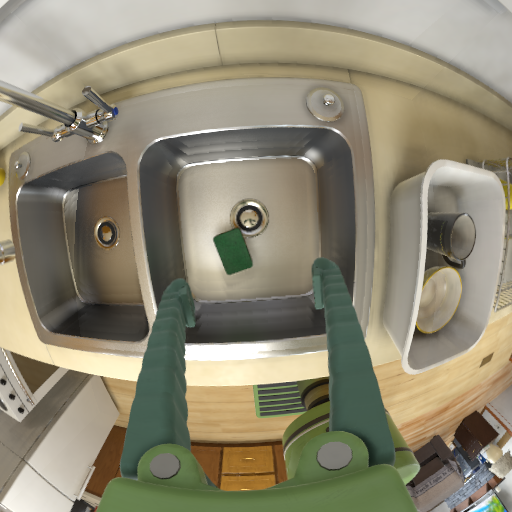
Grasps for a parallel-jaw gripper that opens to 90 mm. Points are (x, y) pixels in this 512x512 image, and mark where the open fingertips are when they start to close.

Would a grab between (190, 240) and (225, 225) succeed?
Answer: No

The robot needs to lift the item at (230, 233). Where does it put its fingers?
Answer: [[216, 256], [251, 243]]

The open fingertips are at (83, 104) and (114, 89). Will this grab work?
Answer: Yes

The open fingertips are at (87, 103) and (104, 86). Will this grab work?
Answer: Yes

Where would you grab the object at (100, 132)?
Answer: [[85, 106], [111, 128]]

